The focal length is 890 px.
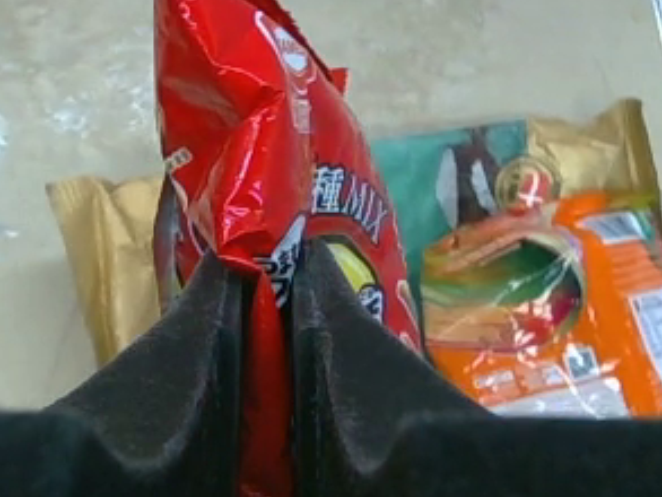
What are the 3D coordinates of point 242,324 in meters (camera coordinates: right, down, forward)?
(-0.011, 0.009, 0.114)

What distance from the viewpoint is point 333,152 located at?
0.14 meters

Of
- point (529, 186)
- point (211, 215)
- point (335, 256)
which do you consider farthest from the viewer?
point (529, 186)

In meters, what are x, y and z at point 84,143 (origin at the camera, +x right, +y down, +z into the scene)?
(-0.098, -0.042, 0.348)

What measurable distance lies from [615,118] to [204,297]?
0.34 m

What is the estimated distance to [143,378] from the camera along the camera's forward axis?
90 millimetres

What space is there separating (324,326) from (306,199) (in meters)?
0.03

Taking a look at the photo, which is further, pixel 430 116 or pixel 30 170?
pixel 430 116

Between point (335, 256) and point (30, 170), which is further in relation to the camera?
point (30, 170)

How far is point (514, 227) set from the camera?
36.8cm

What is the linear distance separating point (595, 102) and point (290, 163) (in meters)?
0.36

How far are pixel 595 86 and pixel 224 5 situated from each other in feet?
1.19

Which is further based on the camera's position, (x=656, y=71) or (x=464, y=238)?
(x=656, y=71)

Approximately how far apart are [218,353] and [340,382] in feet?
0.05

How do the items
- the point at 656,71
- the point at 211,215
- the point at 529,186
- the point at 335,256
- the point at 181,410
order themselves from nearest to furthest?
the point at 181,410 < the point at 211,215 < the point at 335,256 < the point at 529,186 < the point at 656,71

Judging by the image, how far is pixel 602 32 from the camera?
45.4cm

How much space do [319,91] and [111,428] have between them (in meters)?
0.07

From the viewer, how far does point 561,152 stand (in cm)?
40.4

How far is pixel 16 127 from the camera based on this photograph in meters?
0.34

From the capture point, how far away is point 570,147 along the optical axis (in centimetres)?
40.5

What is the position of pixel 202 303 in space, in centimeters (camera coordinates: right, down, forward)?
(-1.7, 0.7, 11.4)

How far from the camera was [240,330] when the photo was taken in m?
0.11

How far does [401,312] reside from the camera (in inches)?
6.78
